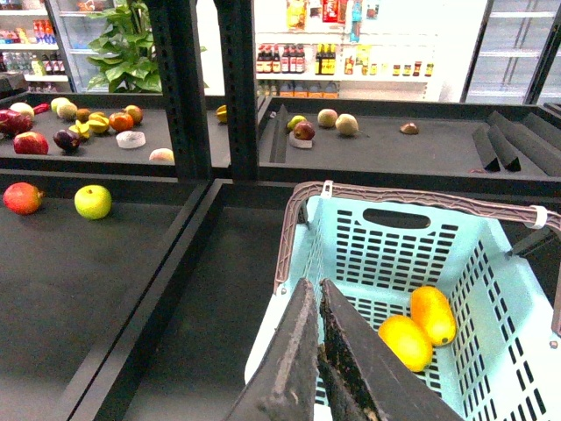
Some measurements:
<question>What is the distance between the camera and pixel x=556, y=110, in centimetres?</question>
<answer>Approx. 136.5 centimetres</answer>
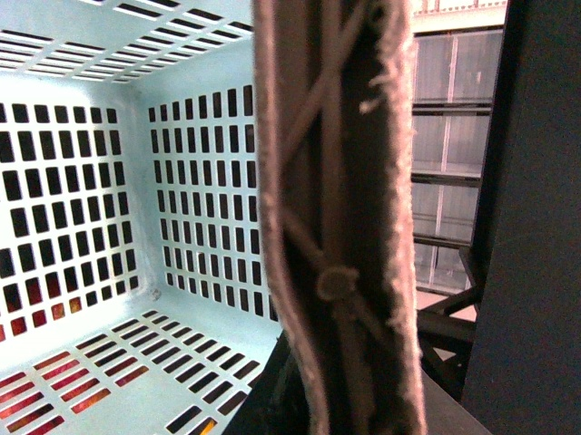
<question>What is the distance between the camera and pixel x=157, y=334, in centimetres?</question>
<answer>Approx. 30.7 centimetres</answer>
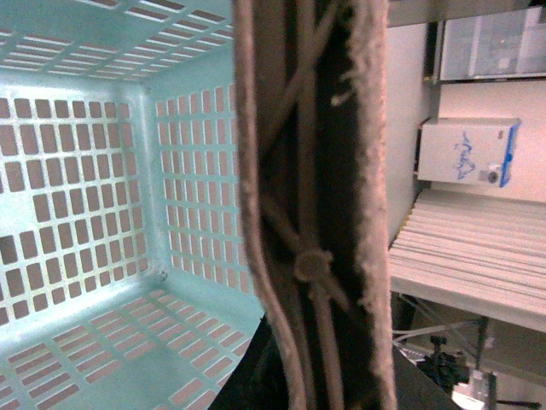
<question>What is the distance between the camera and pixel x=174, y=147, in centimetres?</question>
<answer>Approx. 31.0 centimetres</answer>
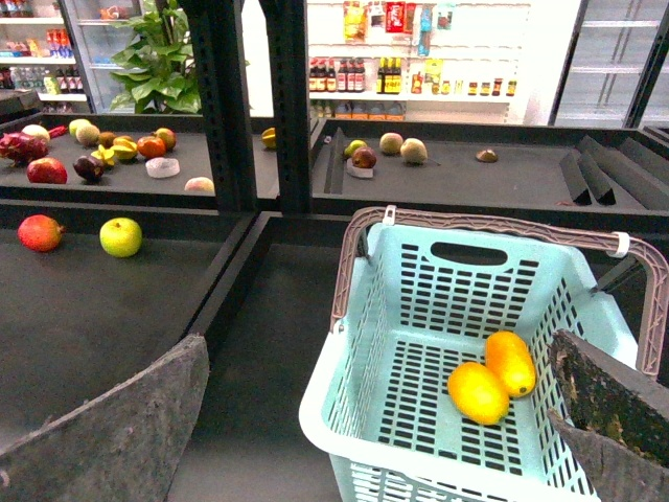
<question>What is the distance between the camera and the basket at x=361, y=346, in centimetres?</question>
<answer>Approx. 49.0 centimetres</answer>
